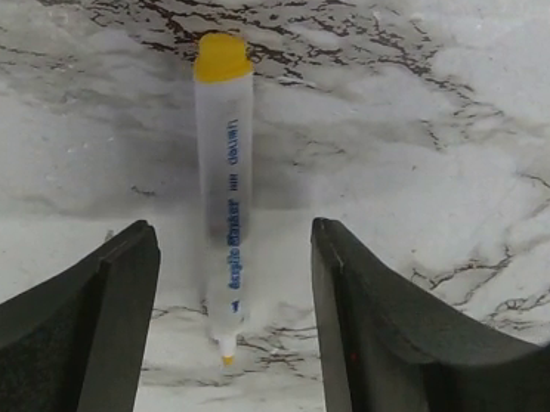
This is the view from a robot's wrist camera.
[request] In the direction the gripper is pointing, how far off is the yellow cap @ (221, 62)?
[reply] approximately 1.5 cm
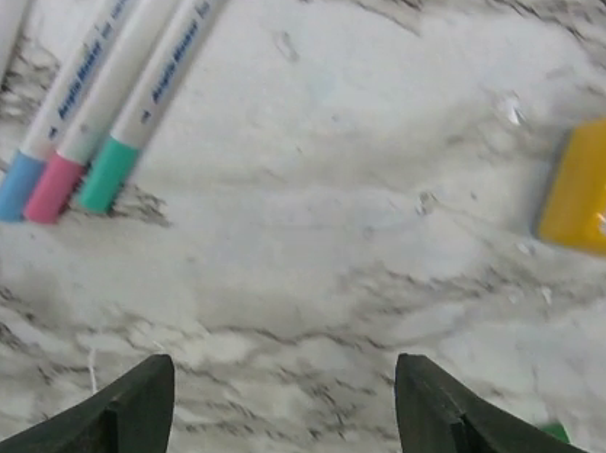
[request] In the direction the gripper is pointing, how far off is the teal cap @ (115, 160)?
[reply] approximately 10.2 cm
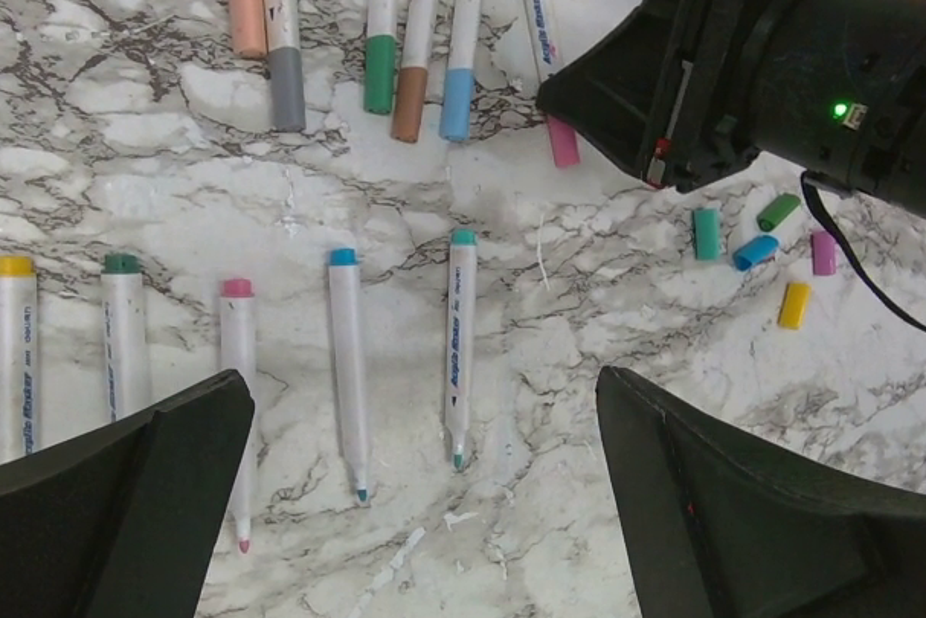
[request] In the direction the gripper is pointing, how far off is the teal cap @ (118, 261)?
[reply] approximately 6.8 cm
